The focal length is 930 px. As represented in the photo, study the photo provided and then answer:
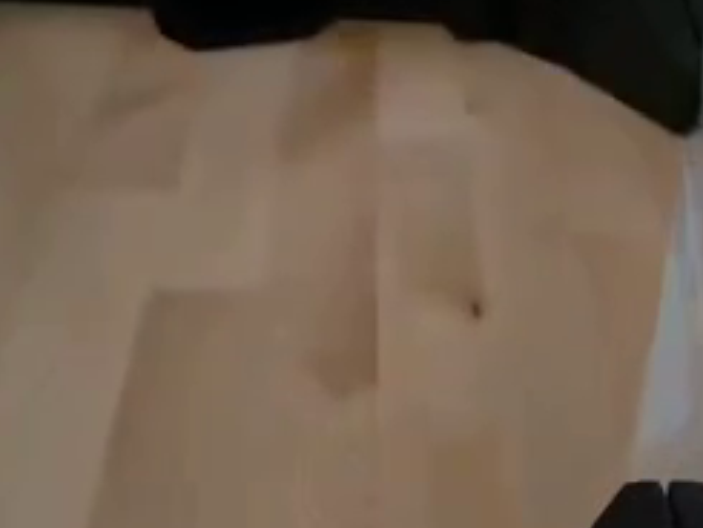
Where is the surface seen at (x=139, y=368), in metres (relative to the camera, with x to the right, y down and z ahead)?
(-0.071, 0.037, 0.348)

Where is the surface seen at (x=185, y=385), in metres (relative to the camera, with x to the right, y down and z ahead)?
(-0.055, 0.043, 0.340)

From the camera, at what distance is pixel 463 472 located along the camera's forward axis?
0.305 metres

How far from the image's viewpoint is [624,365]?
1.113ft

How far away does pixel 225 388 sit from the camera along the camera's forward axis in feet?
1.111

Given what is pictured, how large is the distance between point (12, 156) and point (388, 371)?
203 mm

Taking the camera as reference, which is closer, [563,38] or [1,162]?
[563,38]

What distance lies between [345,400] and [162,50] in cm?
25.8

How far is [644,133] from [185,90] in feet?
0.737

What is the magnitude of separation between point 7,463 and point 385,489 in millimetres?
117

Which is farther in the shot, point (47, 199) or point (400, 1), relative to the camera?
point (400, 1)

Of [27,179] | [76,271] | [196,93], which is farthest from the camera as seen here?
[196,93]

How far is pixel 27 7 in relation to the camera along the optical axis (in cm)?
55.1

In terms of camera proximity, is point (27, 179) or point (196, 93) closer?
point (27, 179)

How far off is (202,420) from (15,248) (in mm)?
120

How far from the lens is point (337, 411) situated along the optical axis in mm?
328

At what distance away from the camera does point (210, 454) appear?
0.316 meters

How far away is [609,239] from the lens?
1.304 ft

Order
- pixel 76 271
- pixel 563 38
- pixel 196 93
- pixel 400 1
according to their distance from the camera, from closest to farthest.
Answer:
pixel 563 38 → pixel 76 271 → pixel 196 93 → pixel 400 1

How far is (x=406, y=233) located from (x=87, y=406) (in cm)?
14.2

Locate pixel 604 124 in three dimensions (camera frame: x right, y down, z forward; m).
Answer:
(0.128, -0.071, 0.468)

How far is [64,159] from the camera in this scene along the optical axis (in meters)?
0.446

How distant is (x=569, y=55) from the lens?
6.81 inches
